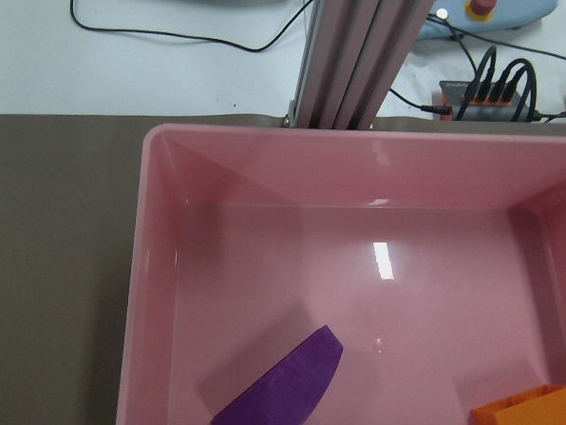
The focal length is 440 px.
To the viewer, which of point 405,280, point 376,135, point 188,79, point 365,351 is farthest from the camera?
point 188,79

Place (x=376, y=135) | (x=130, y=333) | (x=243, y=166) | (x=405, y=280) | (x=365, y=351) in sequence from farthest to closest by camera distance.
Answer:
(x=405, y=280)
(x=365, y=351)
(x=243, y=166)
(x=376, y=135)
(x=130, y=333)

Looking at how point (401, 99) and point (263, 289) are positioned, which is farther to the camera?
point (401, 99)

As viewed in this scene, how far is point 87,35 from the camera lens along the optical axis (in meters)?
0.533

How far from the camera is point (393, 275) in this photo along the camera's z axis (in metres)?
0.347

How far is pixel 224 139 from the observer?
0.886 ft

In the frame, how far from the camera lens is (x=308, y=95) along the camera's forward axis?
0.314m

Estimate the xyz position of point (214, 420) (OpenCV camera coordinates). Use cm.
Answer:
(-4.3, 13.0, 27.5)

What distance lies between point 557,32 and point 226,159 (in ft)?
1.850

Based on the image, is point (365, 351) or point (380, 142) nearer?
point (380, 142)

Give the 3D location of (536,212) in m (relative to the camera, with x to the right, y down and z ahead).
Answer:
(0.216, 0.000, 0.378)

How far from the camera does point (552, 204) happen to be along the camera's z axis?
14.21 inches

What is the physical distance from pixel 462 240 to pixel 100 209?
292mm

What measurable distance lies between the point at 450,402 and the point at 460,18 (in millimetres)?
453

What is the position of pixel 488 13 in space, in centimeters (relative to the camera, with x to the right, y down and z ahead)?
(25.5, -24.7, 54.9)

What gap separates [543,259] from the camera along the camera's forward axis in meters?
0.365

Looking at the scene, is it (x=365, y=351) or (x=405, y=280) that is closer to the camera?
(x=365, y=351)

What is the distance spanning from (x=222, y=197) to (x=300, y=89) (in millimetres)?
100

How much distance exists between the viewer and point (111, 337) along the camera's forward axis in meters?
0.312

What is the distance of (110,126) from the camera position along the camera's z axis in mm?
372

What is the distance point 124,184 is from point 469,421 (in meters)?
0.313

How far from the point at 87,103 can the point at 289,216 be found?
29.7cm

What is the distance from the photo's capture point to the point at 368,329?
1.083 feet
